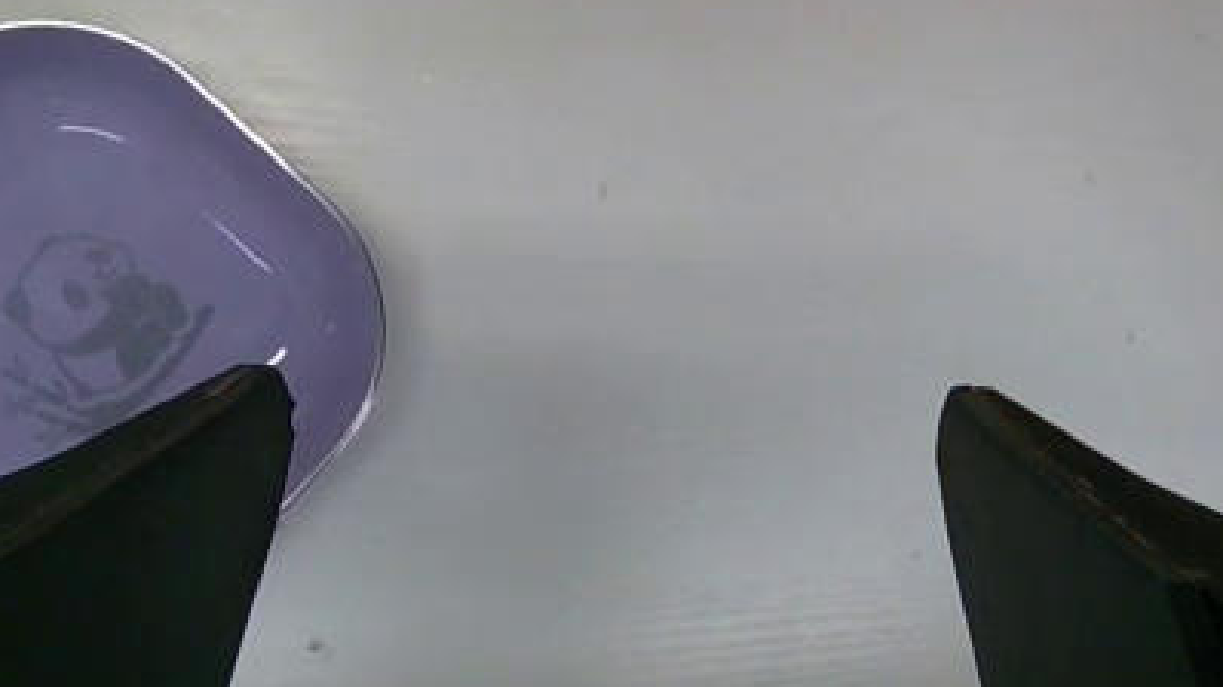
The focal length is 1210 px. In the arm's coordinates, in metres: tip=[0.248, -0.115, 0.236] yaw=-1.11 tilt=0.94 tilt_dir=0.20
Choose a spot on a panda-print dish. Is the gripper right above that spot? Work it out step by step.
Panda-print dish: at (38, 237)
Where the gripper would land: (388, 324)
Gap right in the image ≈ -0.096 m
Gap up in the image ≈ 0.024 m
Image right, in the arm's axes = (cos(yaw), sin(yaw)) = (cos(-1.11), sin(-1.11)) = (0.445, -0.896)
Image up, in the arm's axes = (-sin(yaw), cos(yaw)) = (0.896, 0.445)
Move = gap right × image right + gap up × image up = -0.096 × (0.445, -0.896) + 0.024 × (0.896, 0.445) = (-0.021, 0.097) m
Goal = tip + move = (0.248, -0.115) + (-0.021, 0.097) = (0.227, -0.018) m
Length of the move = √((-0.021)² + 0.097²) = 0.099 m
Lined up (within 0.02 m)? 0.099 ≥ 0.02, so no
